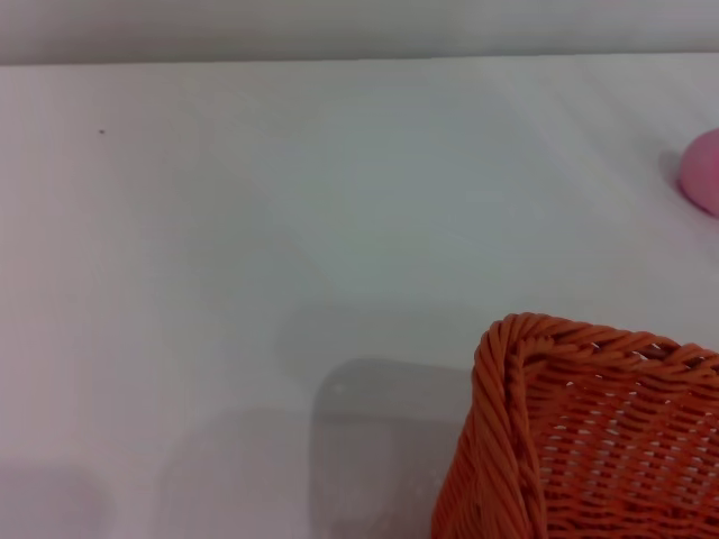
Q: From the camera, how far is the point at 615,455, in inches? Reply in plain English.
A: The range from the camera to the point at 615,455 is 11.9in.
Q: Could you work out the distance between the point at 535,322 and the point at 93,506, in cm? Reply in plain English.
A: In the real scene, the point at 535,322 and the point at 93,506 are separated by 19.0cm, point to point.
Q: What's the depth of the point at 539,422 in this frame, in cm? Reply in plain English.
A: Measured from the camera, the point at 539,422 is 29.4cm away.
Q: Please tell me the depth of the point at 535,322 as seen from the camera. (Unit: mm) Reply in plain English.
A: The distance between the lens and the point at 535,322 is 261mm.
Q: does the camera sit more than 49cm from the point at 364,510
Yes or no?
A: No
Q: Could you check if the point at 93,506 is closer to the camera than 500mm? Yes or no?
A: Yes
